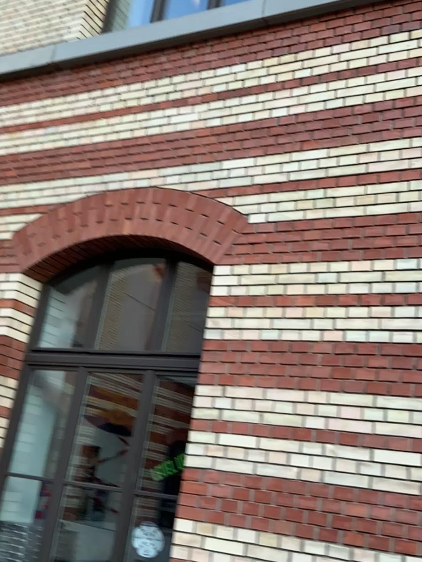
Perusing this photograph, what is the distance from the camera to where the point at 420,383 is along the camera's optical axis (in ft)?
12.5

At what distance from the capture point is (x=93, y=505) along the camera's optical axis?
4.81 metres

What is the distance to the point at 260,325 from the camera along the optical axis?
434 centimetres

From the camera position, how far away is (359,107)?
179 inches

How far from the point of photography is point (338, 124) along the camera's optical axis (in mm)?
4569

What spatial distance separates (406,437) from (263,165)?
197cm

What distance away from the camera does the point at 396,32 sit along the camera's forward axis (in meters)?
4.58

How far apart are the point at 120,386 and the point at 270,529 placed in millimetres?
1561

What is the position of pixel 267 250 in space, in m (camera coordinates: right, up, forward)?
(0.35, 0.19, 4.50)

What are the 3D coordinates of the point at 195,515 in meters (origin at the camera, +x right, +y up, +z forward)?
(-0.09, -1.32, 4.14)

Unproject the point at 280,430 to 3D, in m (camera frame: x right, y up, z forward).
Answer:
(0.39, -0.83, 4.06)

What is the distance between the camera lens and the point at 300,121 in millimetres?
4730

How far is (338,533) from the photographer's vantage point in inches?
147

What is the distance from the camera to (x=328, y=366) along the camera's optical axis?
406 cm

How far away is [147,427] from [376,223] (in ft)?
6.43
